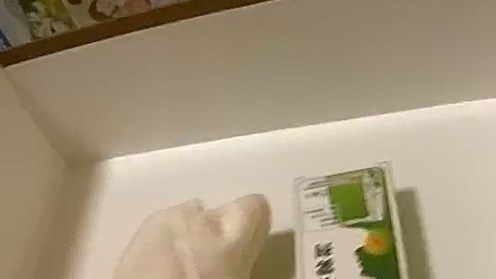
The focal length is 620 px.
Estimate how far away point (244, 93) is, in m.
0.401
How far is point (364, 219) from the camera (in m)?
0.325
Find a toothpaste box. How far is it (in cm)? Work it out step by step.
Position in the image: (349, 233)
Edges: (300, 276), (407, 272)
Size in the image = √((407 - 300)² + (276 - 272)²) = 107 px
Physical size ≈ 5.4 cm
Distance from the camera = focal length · physical size / size in the image = 620 · 5.4 / 107 = 31.3 cm
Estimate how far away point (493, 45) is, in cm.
35.5
